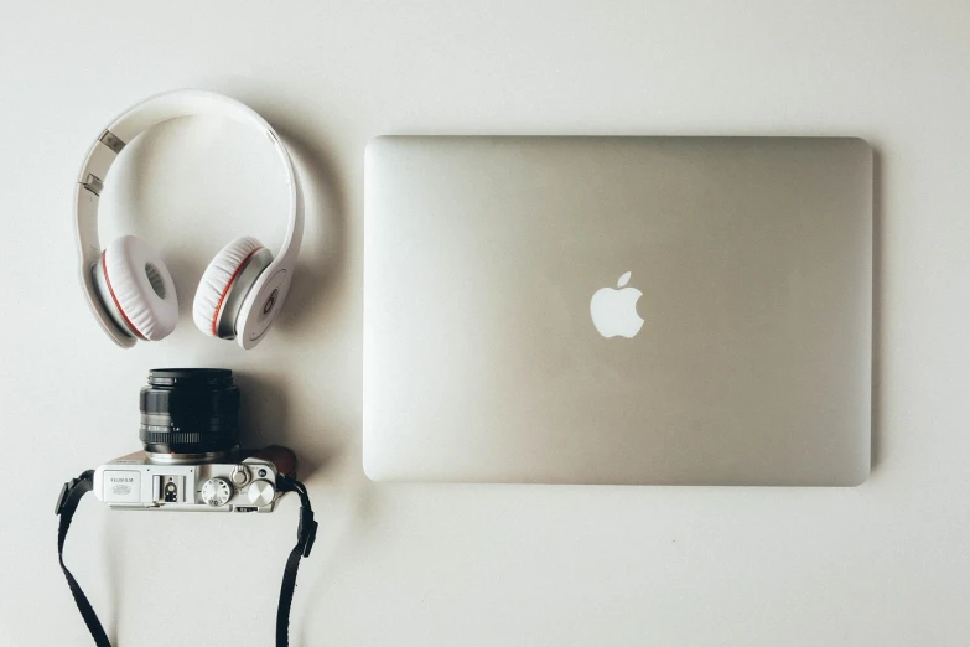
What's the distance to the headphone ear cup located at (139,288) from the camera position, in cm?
45.1

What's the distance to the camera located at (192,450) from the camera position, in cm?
45.2

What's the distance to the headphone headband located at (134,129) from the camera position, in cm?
48.8

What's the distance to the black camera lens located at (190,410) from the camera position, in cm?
45.2

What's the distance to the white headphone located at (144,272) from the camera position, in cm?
46.4

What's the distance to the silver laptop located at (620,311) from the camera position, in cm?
47.6

